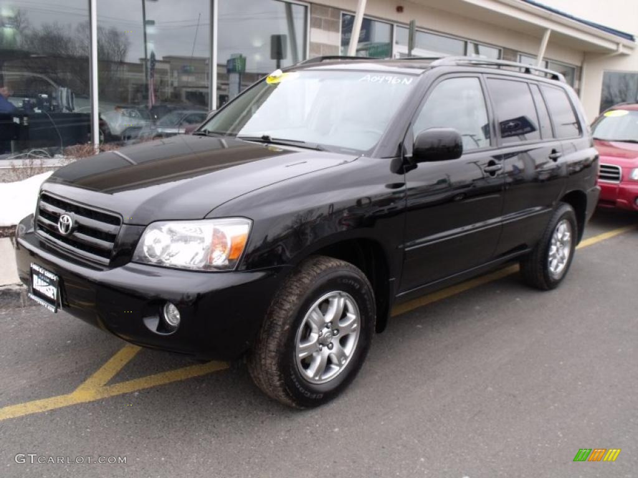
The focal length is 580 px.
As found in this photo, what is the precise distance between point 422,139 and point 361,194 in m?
0.51

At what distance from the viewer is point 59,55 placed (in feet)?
24.9

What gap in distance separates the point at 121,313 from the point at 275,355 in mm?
732

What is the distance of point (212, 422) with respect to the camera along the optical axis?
2969 millimetres

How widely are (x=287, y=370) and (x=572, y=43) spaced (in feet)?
56.2

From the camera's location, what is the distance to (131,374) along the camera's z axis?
3.43 meters

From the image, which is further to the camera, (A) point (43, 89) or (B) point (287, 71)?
(A) point (43, 89)

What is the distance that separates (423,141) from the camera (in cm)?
328

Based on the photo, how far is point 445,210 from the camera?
3.63 m

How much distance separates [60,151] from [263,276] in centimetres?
621

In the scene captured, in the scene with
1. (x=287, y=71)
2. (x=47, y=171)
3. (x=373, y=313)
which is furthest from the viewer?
(x=47, y=171)

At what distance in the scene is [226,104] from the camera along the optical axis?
4543mm

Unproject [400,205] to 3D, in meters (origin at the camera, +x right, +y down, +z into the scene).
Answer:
(0.47, -0.19, 3.31)

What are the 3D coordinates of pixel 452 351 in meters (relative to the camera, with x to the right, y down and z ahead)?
(0.89, 0.76, 3.90)

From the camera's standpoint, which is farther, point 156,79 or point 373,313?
point 156,79

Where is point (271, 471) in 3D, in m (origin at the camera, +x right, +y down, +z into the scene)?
(-0.21, 1.05, 2.61)

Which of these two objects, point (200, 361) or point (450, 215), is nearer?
point (200, 361)

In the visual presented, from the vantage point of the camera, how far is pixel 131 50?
8.33 meters

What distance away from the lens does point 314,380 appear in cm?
305

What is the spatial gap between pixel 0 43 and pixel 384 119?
5866mm

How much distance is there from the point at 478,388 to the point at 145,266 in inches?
80.6

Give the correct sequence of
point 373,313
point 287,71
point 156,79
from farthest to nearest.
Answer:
1. point 156,79
2. point 287,71
3. point 373,313

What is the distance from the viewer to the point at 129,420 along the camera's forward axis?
2.97 meters
